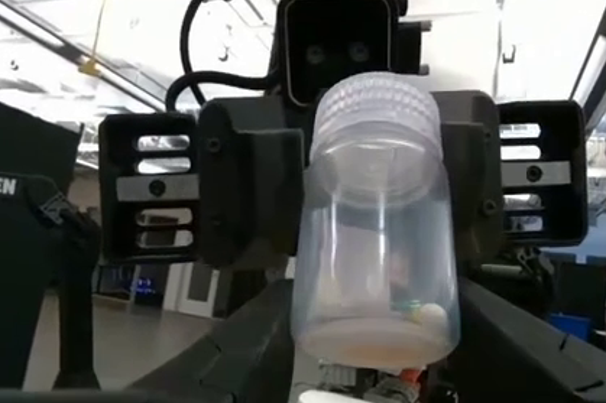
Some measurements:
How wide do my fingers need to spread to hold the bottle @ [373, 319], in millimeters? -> Roughly 31 millimeters
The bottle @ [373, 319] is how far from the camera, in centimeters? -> Roughly 8.0 centimeters
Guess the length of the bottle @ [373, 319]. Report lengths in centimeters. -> Roughly 6.6 centimeters
